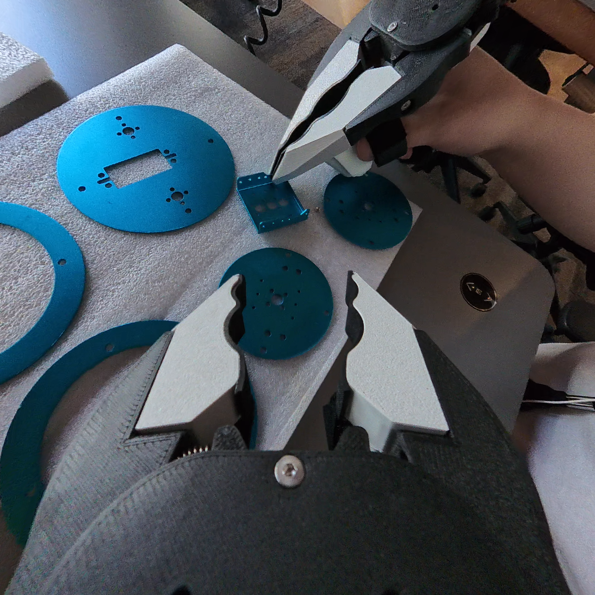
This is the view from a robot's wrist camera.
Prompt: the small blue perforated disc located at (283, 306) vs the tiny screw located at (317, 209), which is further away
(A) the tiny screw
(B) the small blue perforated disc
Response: (A)

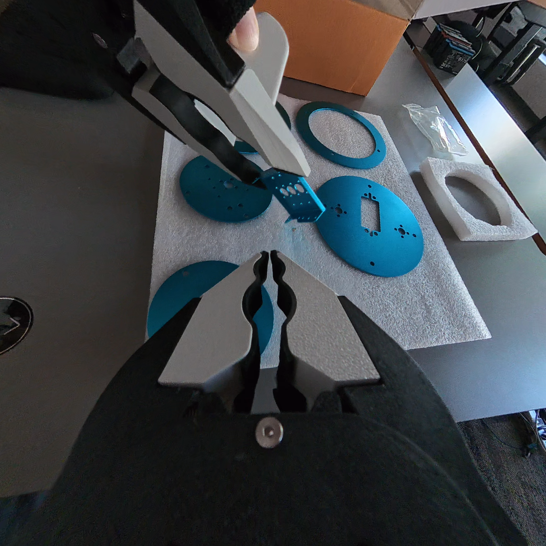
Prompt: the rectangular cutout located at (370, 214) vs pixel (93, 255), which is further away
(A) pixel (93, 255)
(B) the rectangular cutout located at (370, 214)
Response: (B)

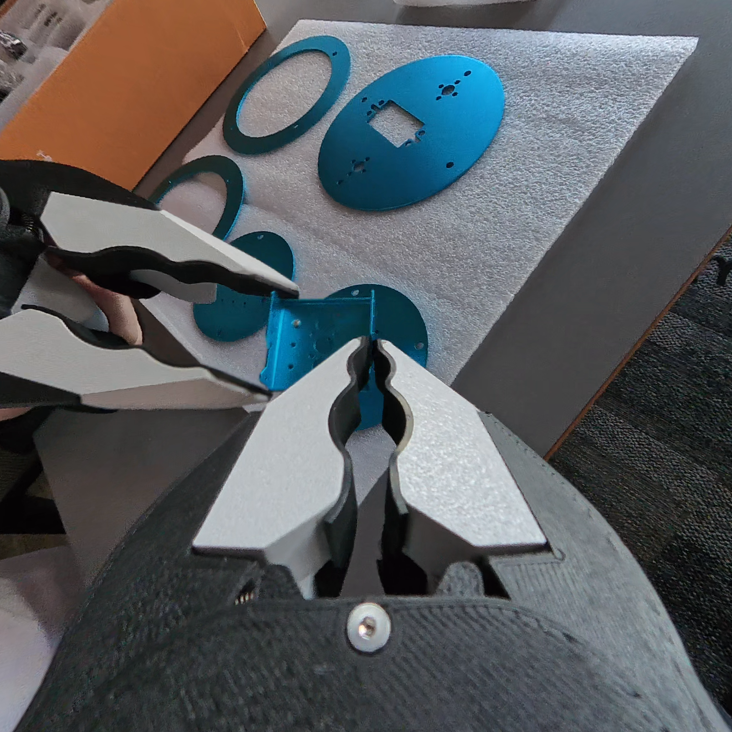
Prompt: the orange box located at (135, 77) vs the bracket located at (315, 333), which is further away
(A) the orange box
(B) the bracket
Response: (A)

